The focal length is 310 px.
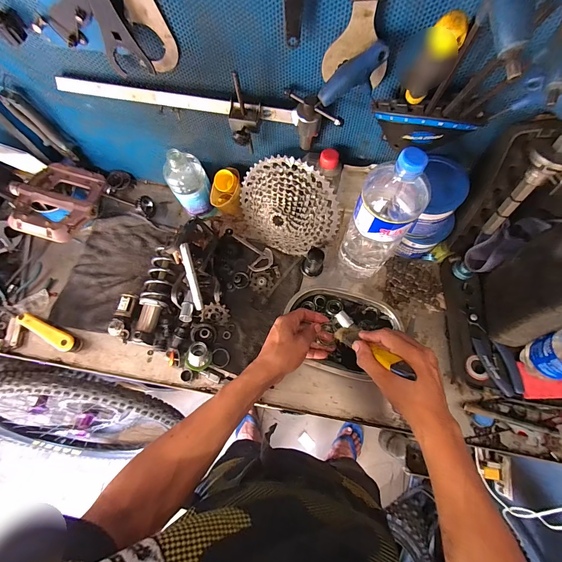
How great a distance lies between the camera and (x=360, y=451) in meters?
1.248

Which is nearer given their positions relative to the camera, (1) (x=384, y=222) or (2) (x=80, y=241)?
(1) (x=384, y=222)

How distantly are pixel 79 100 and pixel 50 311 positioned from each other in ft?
1.341

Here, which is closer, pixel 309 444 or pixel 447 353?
pixel 447 353

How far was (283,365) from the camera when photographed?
1.441 feet

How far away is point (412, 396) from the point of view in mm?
384

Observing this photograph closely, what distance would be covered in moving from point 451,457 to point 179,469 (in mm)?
316

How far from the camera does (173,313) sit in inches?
24.21

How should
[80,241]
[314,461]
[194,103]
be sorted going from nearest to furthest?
1. [194,103]
2. [314,461]
3. [80,241]

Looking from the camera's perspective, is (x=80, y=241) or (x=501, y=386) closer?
(x=501, y=386)

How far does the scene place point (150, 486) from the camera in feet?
1.141

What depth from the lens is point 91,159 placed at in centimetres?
68.5

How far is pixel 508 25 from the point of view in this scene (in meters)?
0.208

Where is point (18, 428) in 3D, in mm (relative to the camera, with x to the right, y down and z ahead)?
(-956, 535, 1124)

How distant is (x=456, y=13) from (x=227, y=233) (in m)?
0.489

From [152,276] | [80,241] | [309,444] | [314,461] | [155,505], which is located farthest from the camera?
[309,444]

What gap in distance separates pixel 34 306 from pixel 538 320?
0.885m

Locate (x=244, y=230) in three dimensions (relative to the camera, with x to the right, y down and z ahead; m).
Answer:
(-0.078, -0.109, 0.666)

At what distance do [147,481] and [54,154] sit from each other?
0.677m

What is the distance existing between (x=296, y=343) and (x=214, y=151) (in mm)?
394

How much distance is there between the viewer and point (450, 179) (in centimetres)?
47.5

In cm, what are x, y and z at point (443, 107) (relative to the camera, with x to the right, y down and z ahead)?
(19.6, -20.9, 37.3)

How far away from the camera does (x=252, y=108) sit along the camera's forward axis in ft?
1.470
